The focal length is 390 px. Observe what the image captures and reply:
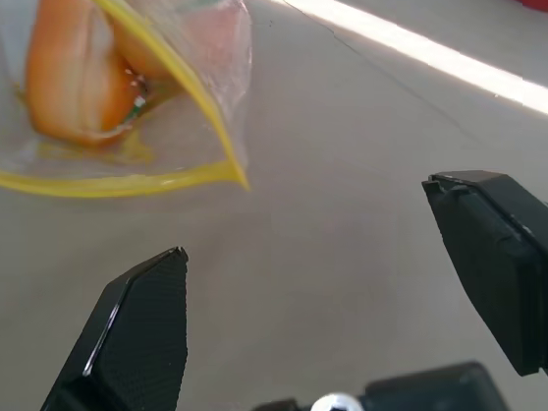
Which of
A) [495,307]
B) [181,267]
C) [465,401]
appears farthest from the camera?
[181,267]

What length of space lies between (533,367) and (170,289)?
76 millimetres

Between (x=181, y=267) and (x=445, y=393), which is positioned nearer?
(x=445, y=393)

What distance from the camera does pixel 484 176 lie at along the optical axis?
0.264 feet

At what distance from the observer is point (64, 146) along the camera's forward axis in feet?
0.538

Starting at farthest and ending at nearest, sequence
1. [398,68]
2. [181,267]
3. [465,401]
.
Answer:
[398,68] → [181,267] → [465,401]

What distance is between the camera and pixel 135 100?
17.7 cm

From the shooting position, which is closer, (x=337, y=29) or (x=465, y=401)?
(x=465, y=401)

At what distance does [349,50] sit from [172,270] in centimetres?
18.7

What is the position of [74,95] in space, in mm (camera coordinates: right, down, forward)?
(-84, -46, 159)

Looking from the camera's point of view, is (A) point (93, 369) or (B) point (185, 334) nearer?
(A) point (93, 369)

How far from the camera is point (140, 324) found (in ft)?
0.254

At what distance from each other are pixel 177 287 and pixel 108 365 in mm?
36

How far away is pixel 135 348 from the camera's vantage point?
7.3 cm

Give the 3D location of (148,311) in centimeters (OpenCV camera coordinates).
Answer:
(-2.7, 2.2, 8.2)

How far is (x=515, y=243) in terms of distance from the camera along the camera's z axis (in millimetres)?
64

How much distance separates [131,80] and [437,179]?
0.141 meters

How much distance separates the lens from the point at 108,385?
0.064 metres

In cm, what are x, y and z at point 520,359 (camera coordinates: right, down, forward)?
(4.3, 2.7, 6.8)

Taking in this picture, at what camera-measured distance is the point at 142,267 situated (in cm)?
8.9

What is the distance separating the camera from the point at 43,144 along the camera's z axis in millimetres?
163

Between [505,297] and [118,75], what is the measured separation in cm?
16.5

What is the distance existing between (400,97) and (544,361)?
180 millimetres
